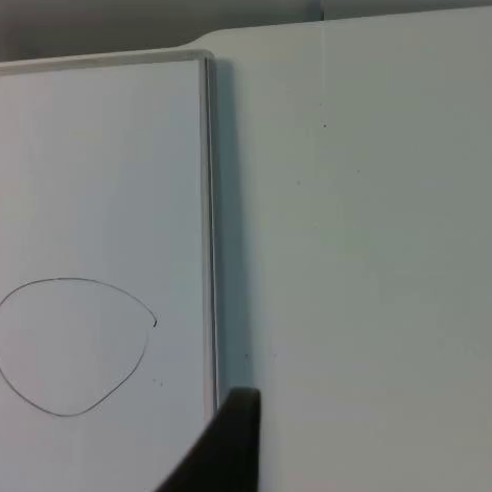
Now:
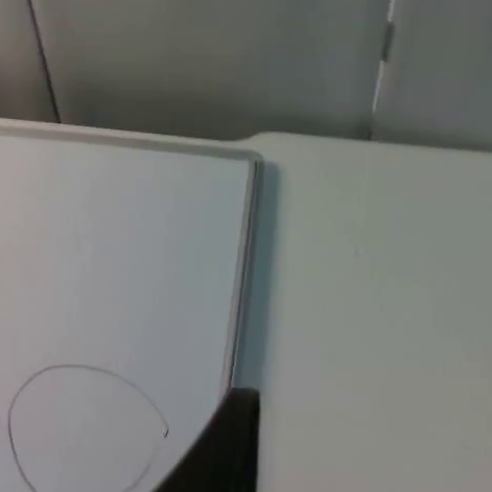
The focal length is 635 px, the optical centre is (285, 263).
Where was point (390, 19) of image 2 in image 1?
out of view
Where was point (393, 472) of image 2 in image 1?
[393, 321]
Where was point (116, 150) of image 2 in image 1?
[59, 73]
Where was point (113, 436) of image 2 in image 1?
[101, 335]
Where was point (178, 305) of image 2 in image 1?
[147, 206]
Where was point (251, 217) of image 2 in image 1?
[209, 112]
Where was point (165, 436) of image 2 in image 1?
[154, 326]
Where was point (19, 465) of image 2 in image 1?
[8, 378]
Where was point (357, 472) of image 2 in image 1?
[357, 327]
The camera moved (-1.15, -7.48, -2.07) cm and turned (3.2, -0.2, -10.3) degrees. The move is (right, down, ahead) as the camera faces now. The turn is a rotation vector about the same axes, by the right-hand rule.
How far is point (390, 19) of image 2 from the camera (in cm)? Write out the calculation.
Match in image 1: out of view, so can't triangulate
Depth ≈ 68.8 cm
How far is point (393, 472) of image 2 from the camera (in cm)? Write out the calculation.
Match in image 1: (393, 321)
Lens distortion: small
Without the rotation = (393, 321) rotated by (-3.2, 0.2, 10.3) degrees = (381, 376)
Disparity in y = 376 - 472 = -96 px
Pixels from centre = 376 - 263 = 113 px
Depth = (focal length × move down - pixels from centre × move ahead) / disparity = (635 × (-7.48) - 113 × (-2.07)) / (-96) = (-4749.8 - (-233.91)) / (-96) = -4515.89 / (-96) = 47.0 cm
